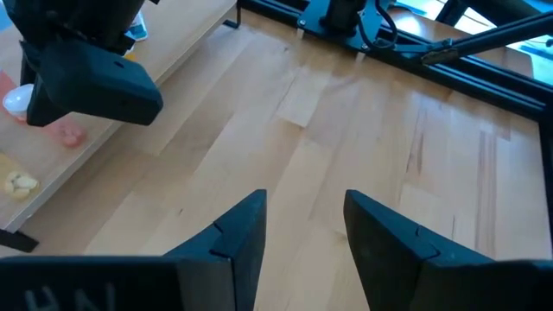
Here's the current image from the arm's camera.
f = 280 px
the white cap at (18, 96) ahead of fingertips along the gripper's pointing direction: 12.6 cm
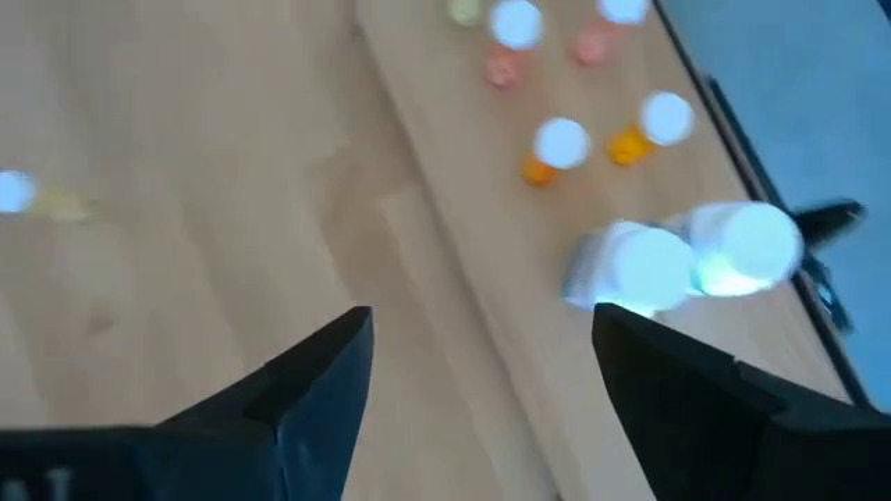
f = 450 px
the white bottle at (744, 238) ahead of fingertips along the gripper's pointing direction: 10.2 cm
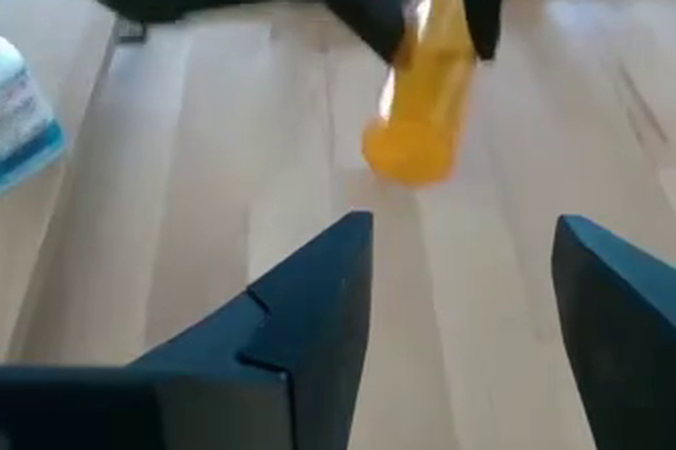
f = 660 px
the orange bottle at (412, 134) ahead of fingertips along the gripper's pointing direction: 6.5 cm
